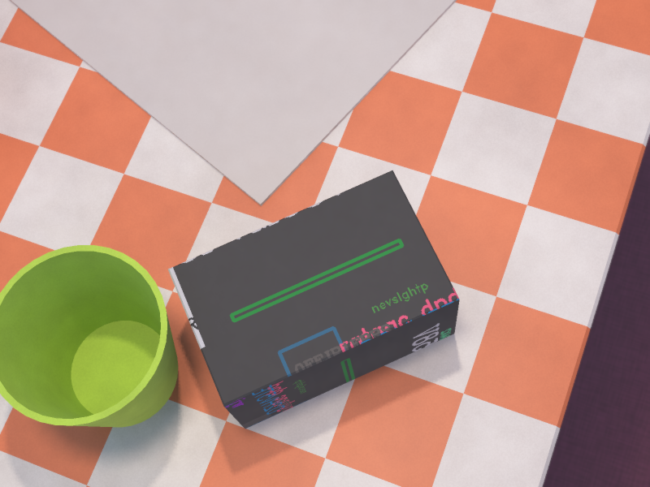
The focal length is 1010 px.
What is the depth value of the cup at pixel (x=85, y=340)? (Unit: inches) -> 21.1 in.
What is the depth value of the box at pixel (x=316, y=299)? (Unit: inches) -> 18.5 in.
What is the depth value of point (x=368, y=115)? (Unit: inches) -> 22.5 in.
